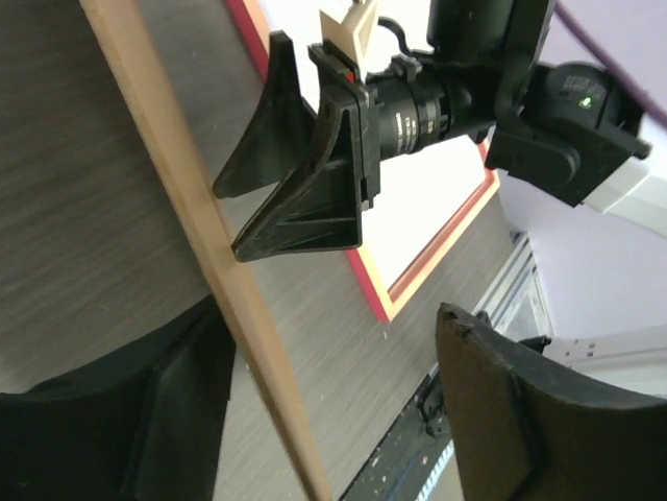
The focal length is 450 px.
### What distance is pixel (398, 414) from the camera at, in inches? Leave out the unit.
21.2

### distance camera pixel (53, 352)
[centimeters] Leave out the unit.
29.2

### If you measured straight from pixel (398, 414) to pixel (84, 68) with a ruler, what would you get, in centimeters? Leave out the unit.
46.6

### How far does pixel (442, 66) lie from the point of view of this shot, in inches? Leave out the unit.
11.2

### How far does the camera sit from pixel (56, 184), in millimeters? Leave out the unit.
293

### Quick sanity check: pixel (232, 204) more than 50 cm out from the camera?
nope

